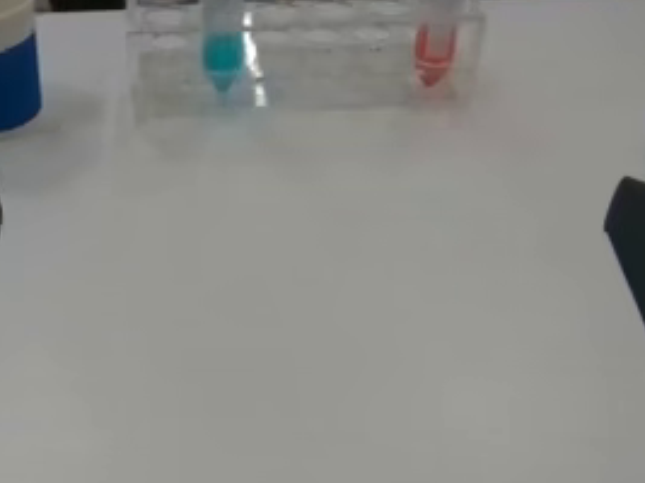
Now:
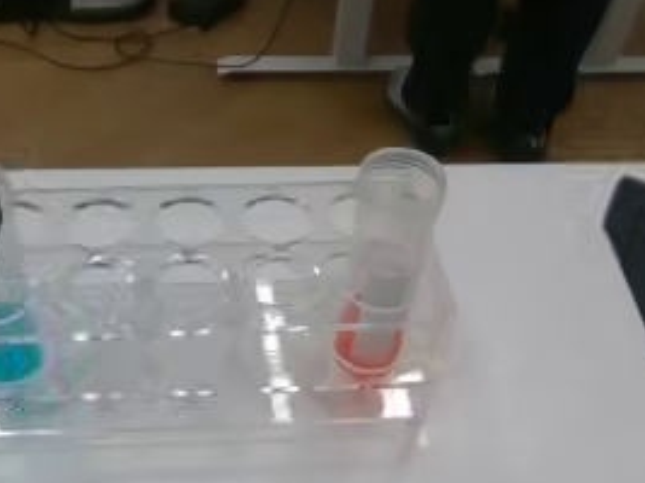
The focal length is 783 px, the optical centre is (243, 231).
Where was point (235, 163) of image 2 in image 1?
hidden
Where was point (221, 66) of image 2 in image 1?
hidden
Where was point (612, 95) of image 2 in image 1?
hidden
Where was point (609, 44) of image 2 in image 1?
hidden
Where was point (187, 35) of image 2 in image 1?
hidden
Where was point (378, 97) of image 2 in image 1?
hidden
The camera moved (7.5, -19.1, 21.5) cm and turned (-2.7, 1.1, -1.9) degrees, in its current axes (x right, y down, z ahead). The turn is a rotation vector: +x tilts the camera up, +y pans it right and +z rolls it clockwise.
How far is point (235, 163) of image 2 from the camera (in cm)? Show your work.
Match in image 1: hidden, so can't triangulate
Estimated depth ~ 157.5 cm
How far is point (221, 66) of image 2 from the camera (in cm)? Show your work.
Match in image 1: hidden, so can't triangulate
Estimated depth ~ 177.8 cm
